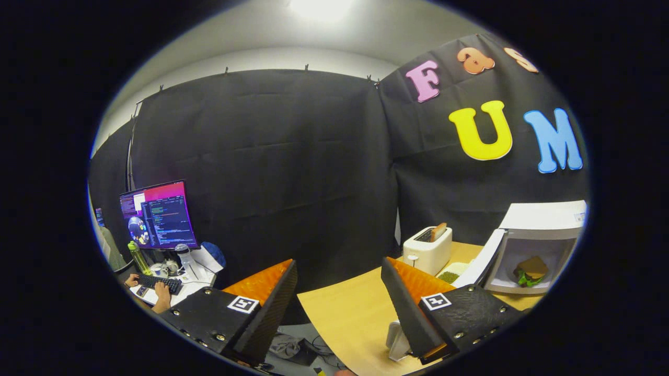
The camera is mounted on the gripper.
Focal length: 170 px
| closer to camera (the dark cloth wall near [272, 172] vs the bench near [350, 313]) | the bench |
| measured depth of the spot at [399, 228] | 112.2 cm |
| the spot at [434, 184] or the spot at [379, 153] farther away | the spot at [379, 153] |
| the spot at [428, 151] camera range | 83.8 cm |
